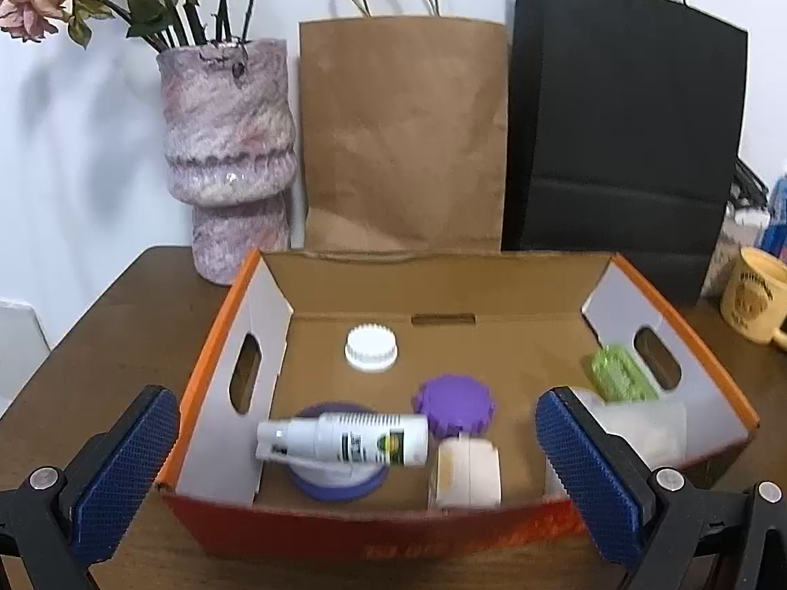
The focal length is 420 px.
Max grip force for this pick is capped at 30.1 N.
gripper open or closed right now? It's open, with the two blue-padded fingers wide apart.
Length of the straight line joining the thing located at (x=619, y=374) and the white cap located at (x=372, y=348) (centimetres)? 19.1 cm
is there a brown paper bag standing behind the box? Yes, a brown paper bag is standing right behind it.
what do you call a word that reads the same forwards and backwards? A palindrome
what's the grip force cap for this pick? The grip force is capped at 30.1 N.
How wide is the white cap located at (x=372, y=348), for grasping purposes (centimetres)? 4.0 cm
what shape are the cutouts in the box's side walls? Elongated rounded slots
